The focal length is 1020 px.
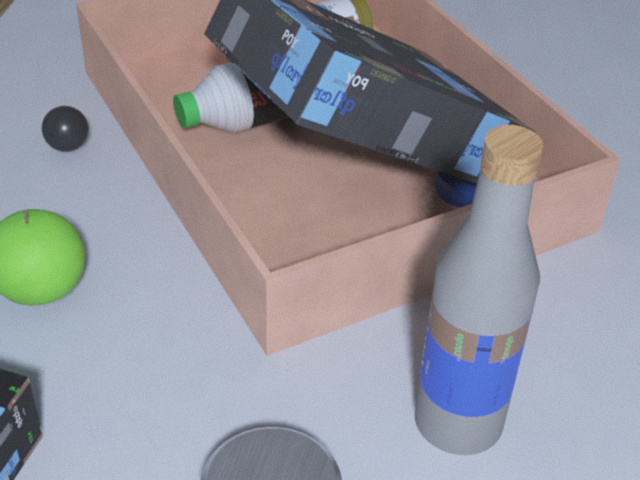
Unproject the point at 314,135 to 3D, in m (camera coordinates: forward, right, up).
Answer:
(0.907, -0.005, 0.093)

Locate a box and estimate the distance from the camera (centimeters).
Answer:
[358,83], 68.9 centimeters

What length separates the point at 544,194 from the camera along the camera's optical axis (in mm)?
757

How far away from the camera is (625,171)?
887mm

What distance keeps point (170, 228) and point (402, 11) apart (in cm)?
34.3

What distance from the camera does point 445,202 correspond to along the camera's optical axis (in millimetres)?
844

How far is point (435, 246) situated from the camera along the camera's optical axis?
0.733m

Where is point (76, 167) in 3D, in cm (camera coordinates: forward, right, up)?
(86.8, -20.8, 6.2)

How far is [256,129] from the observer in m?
0.911

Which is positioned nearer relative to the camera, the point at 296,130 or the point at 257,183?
the point at 257,183

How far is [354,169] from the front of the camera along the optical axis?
0.873 meters

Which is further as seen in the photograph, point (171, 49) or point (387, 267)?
point (171, 49)

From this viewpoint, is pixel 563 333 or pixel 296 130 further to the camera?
pixel 296 130

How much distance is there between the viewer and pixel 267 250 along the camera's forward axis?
0.794 metres

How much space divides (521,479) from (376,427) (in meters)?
0.099

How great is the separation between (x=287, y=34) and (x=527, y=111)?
0.249 meters

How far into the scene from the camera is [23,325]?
2.402 ft

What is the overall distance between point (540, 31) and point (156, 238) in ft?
1.607
